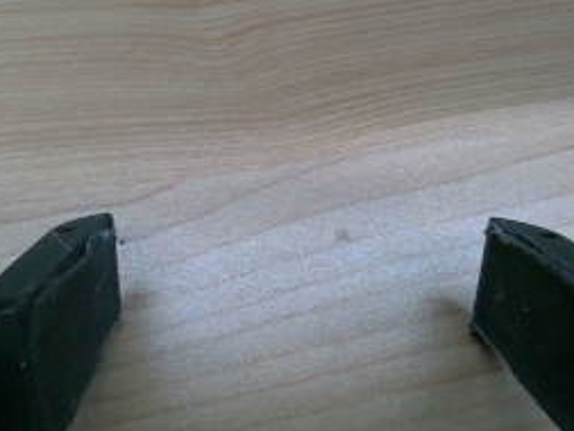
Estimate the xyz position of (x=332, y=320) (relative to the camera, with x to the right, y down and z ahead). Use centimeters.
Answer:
(0.9, 2.2, 10.5)

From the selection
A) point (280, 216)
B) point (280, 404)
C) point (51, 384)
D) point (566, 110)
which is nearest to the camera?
point (51, 384)

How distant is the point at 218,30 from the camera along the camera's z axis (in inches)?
5.69

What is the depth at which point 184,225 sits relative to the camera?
0.372 feet

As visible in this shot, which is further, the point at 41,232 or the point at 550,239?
the point at 41,232

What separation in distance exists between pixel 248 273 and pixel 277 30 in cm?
7.7

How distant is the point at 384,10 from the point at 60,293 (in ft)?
0.421

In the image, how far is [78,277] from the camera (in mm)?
74

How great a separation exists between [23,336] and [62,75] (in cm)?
9.5

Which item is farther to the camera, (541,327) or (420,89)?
(420,89)

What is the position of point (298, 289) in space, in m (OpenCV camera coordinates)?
(0.002, 0.016, 0.108)

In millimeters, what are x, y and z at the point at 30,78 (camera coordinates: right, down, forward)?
(-71, -38, 132)

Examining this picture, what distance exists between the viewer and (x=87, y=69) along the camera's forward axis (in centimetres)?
13.4

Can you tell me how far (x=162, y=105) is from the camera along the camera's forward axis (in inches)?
5.12

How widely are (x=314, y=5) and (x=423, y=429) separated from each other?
0.121m

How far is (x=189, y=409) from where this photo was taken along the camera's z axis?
9.4 cm

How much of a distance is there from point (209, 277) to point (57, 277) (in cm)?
4.2

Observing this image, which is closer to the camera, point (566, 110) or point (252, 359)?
point (252, 359)

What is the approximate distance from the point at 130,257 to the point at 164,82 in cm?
5.2

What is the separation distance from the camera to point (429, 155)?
12.7 centimetres

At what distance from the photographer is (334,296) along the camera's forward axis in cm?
10.8

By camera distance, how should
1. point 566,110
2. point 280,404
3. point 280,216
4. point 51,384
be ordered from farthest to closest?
point 566,110
point 280,216
point 280,404
point 51,384

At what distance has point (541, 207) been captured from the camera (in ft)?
0.401
